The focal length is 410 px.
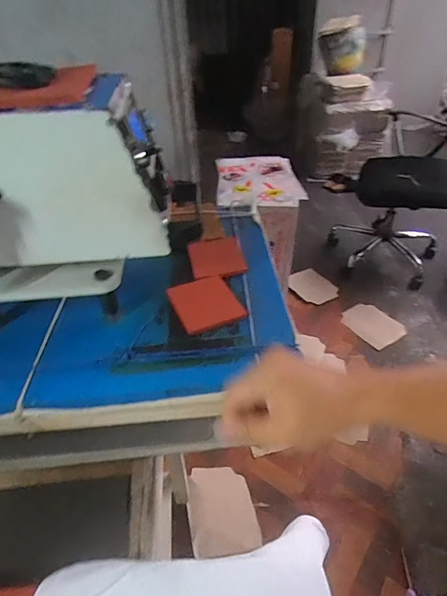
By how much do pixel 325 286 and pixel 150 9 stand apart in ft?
5.105

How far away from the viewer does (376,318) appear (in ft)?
6.927

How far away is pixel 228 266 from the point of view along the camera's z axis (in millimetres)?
600

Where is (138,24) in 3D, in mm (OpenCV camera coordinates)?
(-289, -936, 1402)

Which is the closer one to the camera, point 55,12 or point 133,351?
point 133,351

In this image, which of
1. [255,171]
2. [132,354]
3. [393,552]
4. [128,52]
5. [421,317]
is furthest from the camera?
[421,317]

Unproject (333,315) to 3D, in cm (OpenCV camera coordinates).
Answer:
(56.5, 9.2, 211.5)

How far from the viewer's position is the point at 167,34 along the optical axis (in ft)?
4.886

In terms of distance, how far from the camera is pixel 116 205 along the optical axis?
0.429 m

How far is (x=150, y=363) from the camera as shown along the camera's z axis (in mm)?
468

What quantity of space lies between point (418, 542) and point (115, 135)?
1.473 m

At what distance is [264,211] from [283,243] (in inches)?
7.48

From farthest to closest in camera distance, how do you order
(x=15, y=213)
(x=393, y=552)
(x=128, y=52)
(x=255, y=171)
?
(x=255, y=171) → (x=128, y=52) → (x=393, y=552) → (x=15, y=213)

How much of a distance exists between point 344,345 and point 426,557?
895mm

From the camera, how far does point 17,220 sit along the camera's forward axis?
0.429 metres

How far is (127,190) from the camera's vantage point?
0.418m

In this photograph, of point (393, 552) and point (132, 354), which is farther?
point (393, 552)

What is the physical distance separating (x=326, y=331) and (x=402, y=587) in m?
1.060

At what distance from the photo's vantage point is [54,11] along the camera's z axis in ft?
4.313

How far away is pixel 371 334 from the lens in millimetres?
2005

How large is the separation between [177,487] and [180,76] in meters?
1.488

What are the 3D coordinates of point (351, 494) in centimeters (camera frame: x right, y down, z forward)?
(42.6, 65.5, 137.0)
